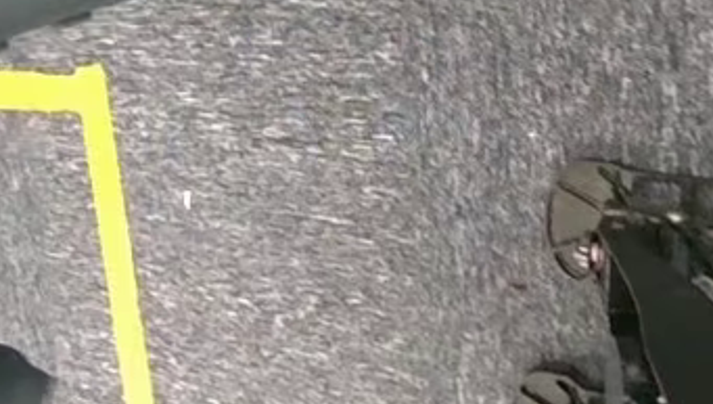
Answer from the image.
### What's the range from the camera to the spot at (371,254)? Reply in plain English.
That's 23.6 inches.

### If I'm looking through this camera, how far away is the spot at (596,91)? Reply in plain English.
Roughly 19.0 inches.

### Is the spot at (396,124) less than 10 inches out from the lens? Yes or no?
No.

